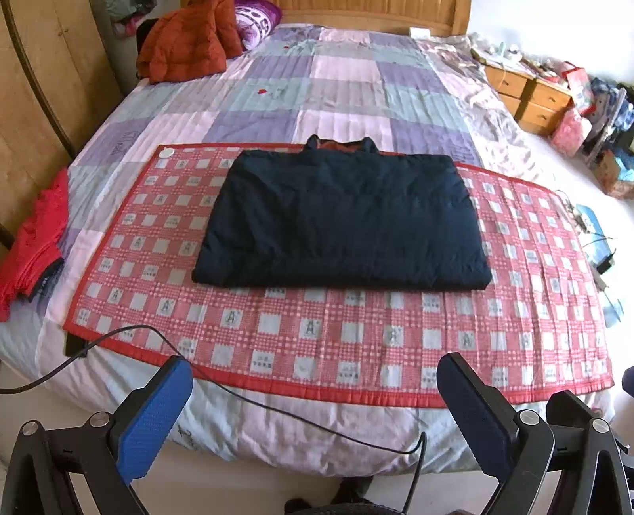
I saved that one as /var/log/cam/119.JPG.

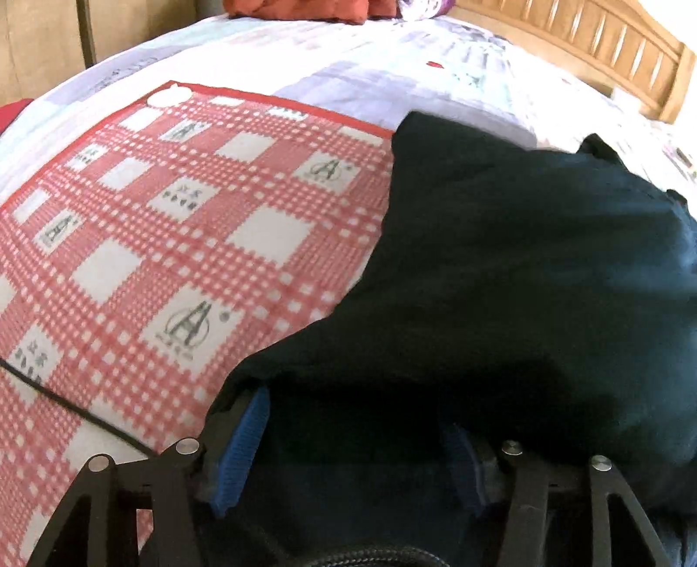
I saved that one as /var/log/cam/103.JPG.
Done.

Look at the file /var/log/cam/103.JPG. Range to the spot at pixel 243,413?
~8.7 cm
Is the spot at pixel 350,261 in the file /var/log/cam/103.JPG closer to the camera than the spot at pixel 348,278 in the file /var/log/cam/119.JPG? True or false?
true
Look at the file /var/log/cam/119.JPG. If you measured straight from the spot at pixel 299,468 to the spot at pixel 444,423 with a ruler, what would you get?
~27.0 cm
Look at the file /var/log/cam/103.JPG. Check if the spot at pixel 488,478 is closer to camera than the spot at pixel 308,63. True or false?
true
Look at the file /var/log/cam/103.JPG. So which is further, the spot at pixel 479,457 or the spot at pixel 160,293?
the spot at pixel 160,293
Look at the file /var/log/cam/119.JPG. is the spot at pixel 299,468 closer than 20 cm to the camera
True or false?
false
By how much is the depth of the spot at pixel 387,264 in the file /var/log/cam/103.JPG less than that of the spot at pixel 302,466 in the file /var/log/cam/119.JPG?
19.9 cm
